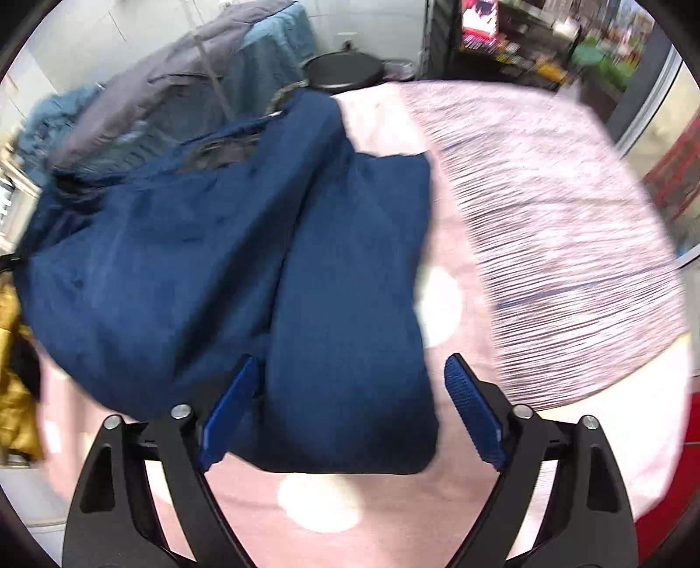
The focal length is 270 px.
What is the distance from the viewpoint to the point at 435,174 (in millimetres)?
233

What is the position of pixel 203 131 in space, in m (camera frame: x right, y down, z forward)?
(-0.476, -0.512, 0.691)

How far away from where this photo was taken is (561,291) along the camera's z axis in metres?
0.16

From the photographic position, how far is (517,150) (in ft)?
0.66

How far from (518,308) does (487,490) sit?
14.5cm

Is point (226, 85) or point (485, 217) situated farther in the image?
point (226, 85)

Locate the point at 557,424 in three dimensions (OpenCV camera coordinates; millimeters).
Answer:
(72, 48, 63)

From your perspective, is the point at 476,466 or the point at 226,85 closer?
the point at 476,466

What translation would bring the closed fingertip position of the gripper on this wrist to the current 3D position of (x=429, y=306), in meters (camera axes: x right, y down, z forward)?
(0.064, -0.020, 0.080)

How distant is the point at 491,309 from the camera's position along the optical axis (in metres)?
0.19

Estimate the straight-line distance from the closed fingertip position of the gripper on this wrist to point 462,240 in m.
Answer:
0.15

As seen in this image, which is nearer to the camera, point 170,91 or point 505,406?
point 505,406

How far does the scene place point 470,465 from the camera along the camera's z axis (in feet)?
0.51

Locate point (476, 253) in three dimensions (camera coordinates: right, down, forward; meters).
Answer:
(0.106, -0.027, 0.205)

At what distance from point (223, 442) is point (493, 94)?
0.40 meters

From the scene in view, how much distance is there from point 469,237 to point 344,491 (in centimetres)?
23.3

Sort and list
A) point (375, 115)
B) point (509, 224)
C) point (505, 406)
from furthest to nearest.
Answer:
point (375, 115), point (509, 224), point (505, 406)

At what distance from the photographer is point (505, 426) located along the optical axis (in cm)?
6.5

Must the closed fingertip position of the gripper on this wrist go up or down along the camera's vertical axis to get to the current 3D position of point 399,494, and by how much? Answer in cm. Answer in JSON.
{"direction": "down", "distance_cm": 12.3}

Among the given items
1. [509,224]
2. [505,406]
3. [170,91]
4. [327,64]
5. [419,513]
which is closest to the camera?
[505,406]

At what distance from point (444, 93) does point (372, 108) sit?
9.4 cm

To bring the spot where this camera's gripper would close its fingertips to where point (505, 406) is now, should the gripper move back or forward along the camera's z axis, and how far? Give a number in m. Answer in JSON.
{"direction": "back", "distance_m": 0.056}

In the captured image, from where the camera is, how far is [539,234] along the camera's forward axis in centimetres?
18.0

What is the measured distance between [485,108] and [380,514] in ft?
1.35

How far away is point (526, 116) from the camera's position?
21.2cm

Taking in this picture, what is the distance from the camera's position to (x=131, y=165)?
31.01 inches

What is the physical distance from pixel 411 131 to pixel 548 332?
9.16 inches
